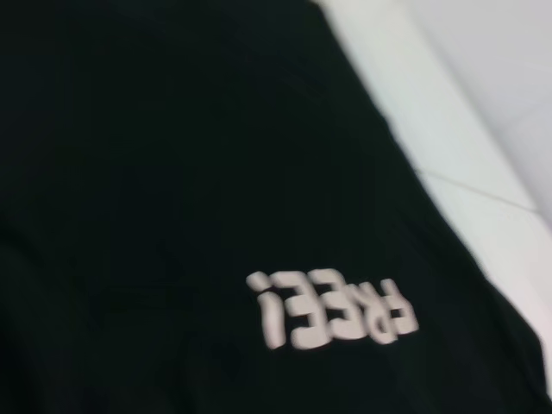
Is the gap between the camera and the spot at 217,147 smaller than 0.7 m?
yep
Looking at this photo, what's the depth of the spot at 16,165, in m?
Roughly 0.258 m.
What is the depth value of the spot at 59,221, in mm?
Roughly 255 mm.
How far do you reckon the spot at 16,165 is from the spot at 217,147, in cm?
About 15.1 cm apart.
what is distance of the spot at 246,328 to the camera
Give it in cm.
29.4 cm, roughly.
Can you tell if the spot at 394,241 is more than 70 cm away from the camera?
nope
